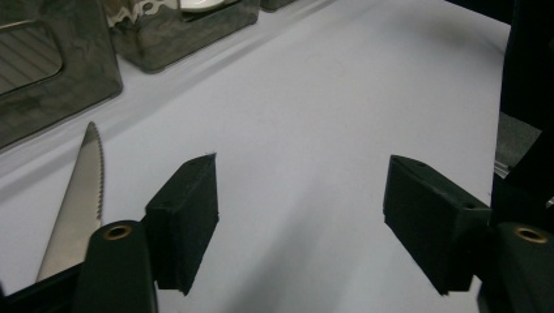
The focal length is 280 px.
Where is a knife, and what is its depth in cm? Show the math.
Pixel: (77, 221)
Endpoints: (63, 201), (99, 213)
Span in pixels = √((99 - 63)² + (213 - 201)²) = 38 px
Real span ≈ 1.9 cm
Distance from the camera = focal length · real span / span in pixels = 280 · 1.9 / 38 = 14.0 cm
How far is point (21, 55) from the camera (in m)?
0.16
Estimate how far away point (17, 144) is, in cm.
16.3
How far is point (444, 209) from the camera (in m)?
0.07
